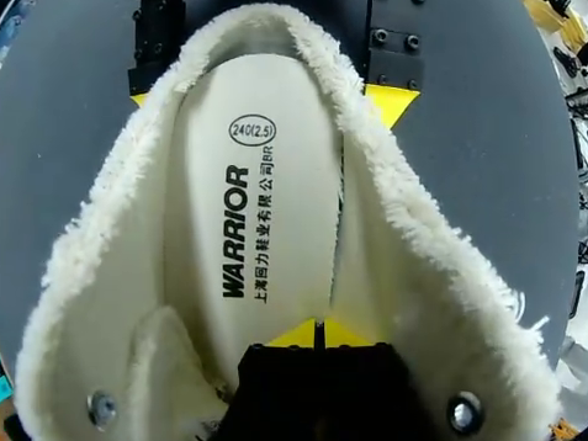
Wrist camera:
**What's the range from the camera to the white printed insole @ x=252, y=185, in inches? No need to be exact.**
4 inches

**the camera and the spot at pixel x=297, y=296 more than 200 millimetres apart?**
No

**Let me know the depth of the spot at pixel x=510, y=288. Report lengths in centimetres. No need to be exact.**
11 centimetres

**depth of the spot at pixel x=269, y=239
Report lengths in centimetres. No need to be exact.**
10 centimetres

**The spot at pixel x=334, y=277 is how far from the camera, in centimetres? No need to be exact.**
10 centimetres

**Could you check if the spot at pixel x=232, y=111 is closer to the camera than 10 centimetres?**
Yes

